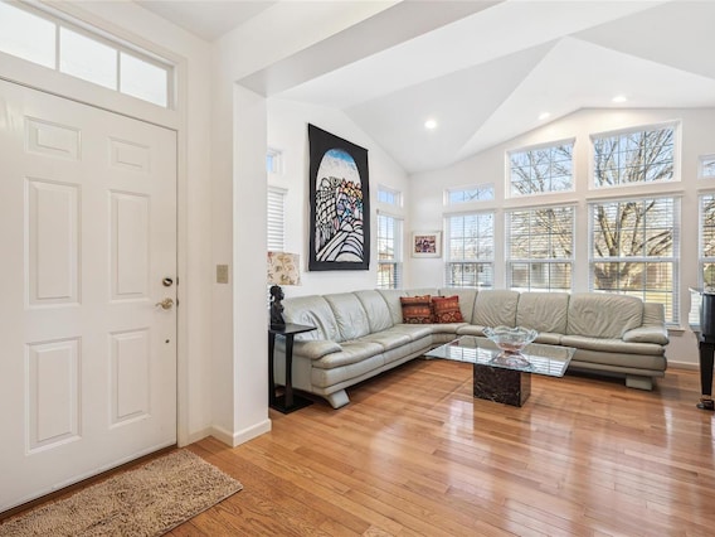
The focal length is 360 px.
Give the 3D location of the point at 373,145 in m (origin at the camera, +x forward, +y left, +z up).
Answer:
(5.52, -0.24, 1.87)

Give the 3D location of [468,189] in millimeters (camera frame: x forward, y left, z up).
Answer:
(5950, -1822, 1290)

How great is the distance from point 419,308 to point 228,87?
370 cm

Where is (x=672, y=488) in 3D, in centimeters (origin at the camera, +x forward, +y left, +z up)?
(200, -172, -120)

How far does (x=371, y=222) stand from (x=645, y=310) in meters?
3.58

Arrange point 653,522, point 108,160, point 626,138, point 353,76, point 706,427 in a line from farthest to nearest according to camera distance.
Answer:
point 626,138 > point 353,76 > point 706,427 > point 108,160 > point 653,522

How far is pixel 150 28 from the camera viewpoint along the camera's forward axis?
2.24 meters

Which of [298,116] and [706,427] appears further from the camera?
[298,116]

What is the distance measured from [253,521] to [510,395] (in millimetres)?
2354

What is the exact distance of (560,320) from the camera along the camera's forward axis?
4.67 meters

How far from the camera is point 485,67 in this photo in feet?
12.7

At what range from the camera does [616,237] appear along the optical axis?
484 cm

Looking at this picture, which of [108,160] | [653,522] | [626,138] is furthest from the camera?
[626,138]

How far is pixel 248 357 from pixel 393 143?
4.15 m

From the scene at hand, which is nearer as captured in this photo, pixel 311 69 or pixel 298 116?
pixel 311 69

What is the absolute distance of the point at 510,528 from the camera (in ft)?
5.58

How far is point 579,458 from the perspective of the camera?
2315 mm

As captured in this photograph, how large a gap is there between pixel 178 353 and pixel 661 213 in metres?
5.57

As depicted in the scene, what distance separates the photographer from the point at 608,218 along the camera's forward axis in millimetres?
4870

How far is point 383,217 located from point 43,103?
14.7 ft

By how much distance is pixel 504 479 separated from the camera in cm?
209

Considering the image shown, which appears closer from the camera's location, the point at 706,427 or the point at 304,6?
the point at 304,6

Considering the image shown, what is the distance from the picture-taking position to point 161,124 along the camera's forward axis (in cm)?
234
